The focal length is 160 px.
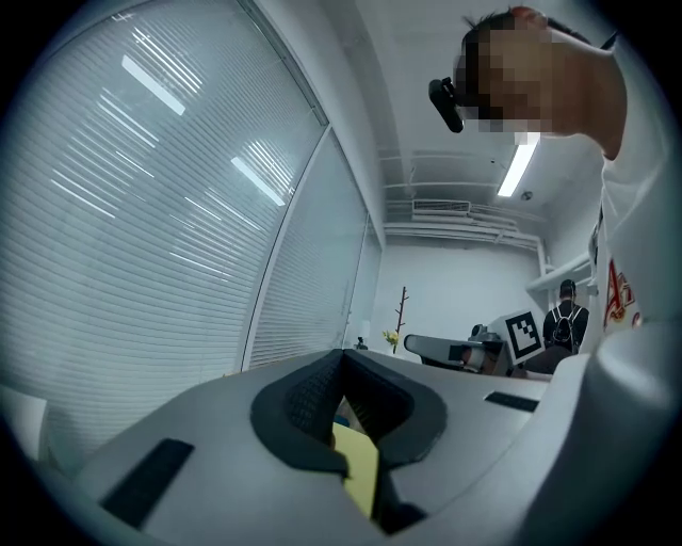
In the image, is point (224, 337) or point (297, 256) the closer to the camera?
point (224, 337)

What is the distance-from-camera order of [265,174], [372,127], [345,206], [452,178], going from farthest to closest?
[452,178], [372,127], [345,206], [265,174]

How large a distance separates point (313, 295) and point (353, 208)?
3.000 ft

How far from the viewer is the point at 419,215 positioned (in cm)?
229.8

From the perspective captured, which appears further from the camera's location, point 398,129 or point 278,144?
point 398,129

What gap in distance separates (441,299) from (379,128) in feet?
8.861

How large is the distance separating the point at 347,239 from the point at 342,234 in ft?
0.382

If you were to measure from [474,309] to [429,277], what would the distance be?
2.979 ft

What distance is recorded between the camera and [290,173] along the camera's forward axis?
0.711 metres

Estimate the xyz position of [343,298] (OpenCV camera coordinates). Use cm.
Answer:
(3.0, 23.3, 141.1)

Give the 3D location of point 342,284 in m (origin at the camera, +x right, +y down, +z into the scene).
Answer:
(0.020, 0.106, 1.376)

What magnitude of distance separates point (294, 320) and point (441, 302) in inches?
93.76

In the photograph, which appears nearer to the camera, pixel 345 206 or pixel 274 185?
pixel 274 185

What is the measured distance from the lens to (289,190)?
2.376 ft

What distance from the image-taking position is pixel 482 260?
2254 mm

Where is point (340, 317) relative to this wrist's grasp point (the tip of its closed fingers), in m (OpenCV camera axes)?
(-0.006, 0.351, 1.286)

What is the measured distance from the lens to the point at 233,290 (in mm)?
538

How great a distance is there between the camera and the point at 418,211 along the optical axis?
220.5 cm

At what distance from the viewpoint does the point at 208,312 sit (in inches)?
17.63

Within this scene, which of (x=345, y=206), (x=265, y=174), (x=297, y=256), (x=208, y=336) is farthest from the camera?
(x=345, y=206)

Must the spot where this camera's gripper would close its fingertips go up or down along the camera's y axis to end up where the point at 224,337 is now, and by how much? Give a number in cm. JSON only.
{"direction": "down", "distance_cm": 19.3}

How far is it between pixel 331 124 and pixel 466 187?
7.880 feet

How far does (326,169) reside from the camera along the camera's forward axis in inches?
38.87

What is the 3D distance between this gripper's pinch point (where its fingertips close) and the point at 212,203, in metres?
0.598

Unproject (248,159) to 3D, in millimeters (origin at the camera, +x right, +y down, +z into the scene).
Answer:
(-356, -439, 500)

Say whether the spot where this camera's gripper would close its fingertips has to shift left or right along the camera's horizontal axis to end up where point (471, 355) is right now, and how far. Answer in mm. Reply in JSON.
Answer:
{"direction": "right", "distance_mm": 156}

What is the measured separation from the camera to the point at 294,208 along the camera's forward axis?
30.66 inches
